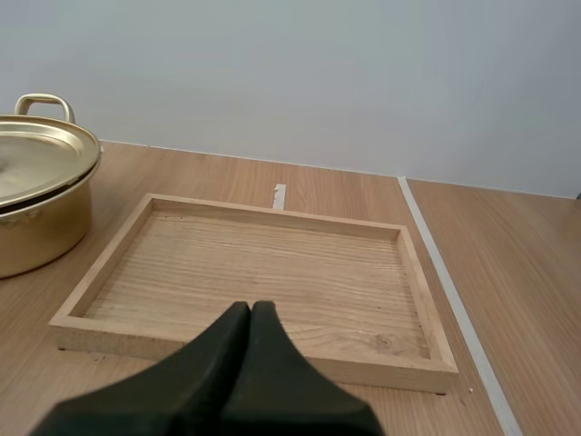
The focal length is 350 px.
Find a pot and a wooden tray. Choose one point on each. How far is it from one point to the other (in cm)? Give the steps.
Pot: at (49, 154), depth ≈ 29.2 cm
Wooden tray: at (343, 281), depth ≈ 30.1 cm
Difference in the image plane ≈ 27.0 cm
Depth difference = 30.1 − 29.2 = 0.9 cm
Total distance = √(difference in the image plane² + depth difference²) = √(27.0² + 0.9²) = 27.0 cm
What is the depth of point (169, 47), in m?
0.406
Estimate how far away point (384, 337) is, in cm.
25.9
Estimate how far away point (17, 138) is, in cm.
31.2
